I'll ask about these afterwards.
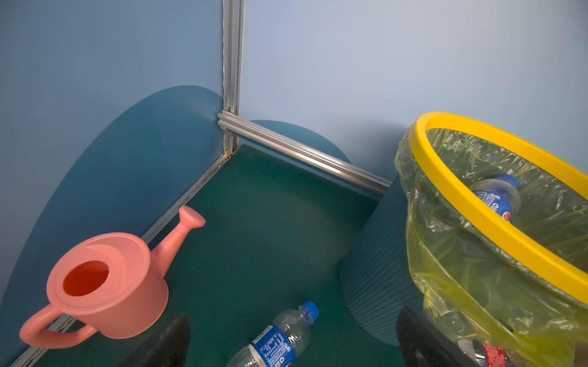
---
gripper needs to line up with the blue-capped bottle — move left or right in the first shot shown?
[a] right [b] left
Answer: a
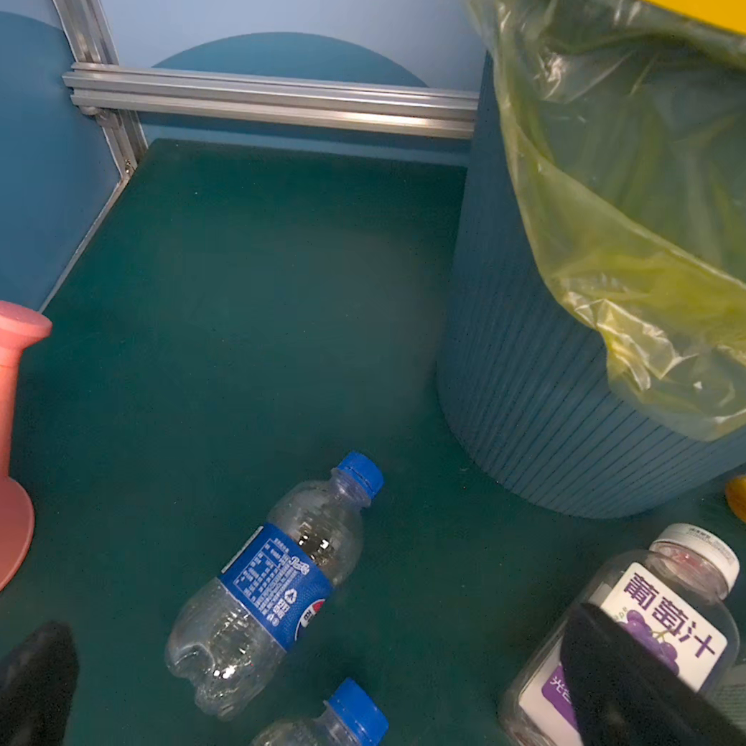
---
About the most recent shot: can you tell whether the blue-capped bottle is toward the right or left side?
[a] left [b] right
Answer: a
